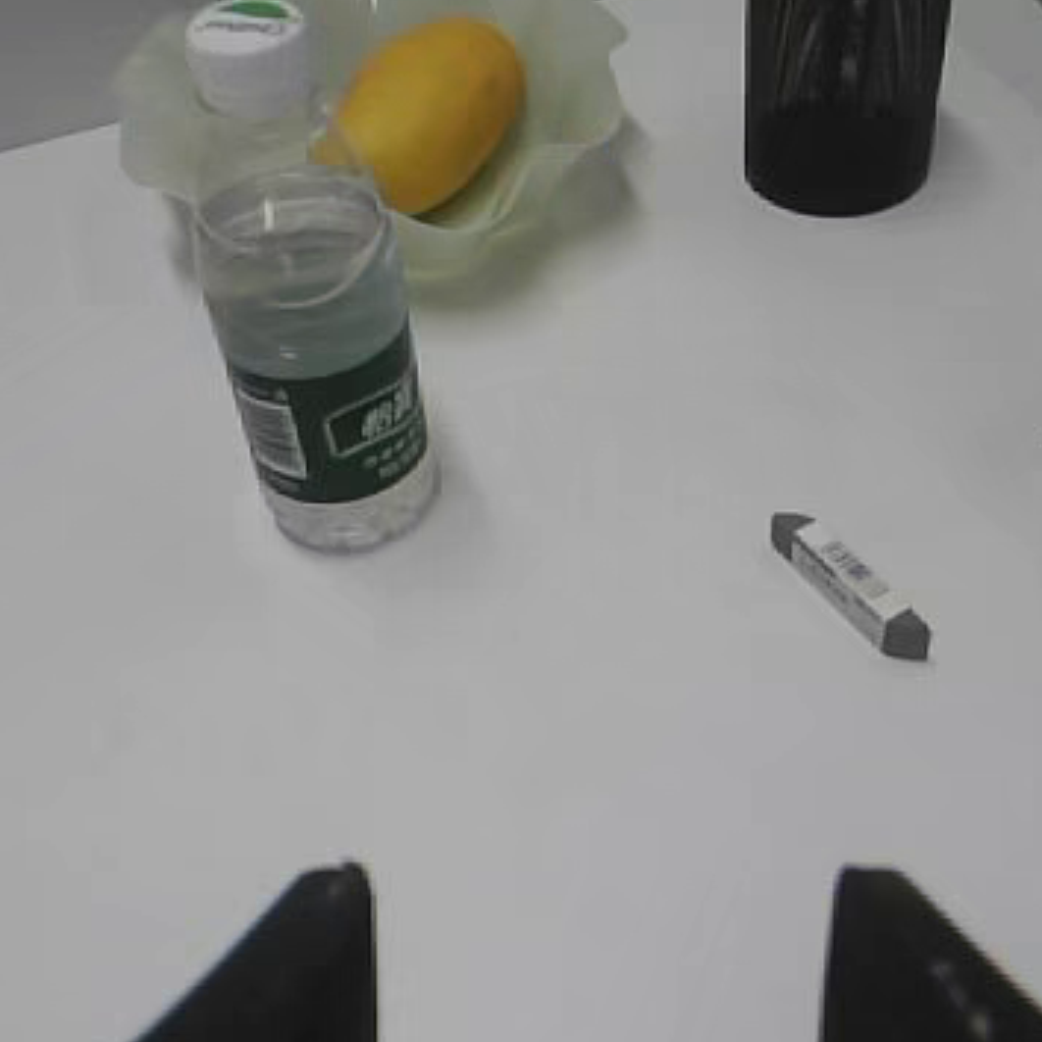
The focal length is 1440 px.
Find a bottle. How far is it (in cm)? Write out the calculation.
Pixel: (298, 251)
Edge pixels: (203, 296), (395, 248)
Size in the image = sqrt((395 - 203)^2 + (296 - 248)^2) = 198 px
Physical size ≈ 5.7 cm
Depth = focal length * physical size / size in the image = 1440 * 5.7 / 198 = 41.5 cm
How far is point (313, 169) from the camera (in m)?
0.40
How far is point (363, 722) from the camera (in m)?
0.43
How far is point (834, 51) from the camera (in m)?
0.54
